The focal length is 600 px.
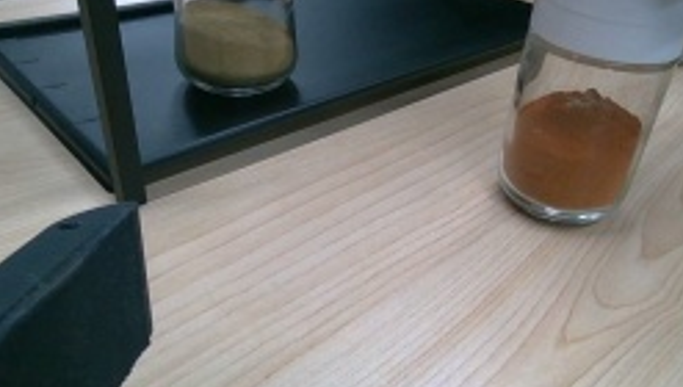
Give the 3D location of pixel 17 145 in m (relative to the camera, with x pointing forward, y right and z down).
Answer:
(0.312, -0.167, -0.025)

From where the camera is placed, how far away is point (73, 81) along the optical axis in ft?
1.14

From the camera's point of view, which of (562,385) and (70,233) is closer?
(70,233)

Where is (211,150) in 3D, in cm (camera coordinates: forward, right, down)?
(30.0, -6.4, -2.1)

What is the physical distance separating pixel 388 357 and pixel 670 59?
0.16m

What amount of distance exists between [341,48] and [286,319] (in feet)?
0.79

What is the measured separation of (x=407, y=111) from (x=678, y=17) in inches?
6.78

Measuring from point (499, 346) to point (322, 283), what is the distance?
0.240ft

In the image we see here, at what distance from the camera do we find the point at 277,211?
0.28 meters

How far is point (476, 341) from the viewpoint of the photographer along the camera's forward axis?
22.5 centimetres

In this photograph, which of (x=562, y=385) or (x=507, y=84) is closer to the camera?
(x=562, y=385)

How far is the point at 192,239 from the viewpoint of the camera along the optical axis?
0.26m

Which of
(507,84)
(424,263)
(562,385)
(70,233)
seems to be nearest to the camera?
(70,233)

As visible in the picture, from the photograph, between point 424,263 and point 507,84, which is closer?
point 424,263

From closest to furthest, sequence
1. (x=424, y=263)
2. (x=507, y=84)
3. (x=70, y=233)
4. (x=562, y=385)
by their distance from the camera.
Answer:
(x=70, y=233), (x=562, y=385), (x=424, y=263), (x=507, y=84)

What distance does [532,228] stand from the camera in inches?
11.11

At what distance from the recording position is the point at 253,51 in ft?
1.07

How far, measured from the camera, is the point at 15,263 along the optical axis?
76mm

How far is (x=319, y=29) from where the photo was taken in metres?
0.44

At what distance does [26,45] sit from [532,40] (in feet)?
1.02

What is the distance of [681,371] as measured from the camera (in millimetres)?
218

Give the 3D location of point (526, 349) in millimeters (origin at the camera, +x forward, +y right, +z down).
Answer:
(223, 69, 59)

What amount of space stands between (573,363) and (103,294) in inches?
7.34
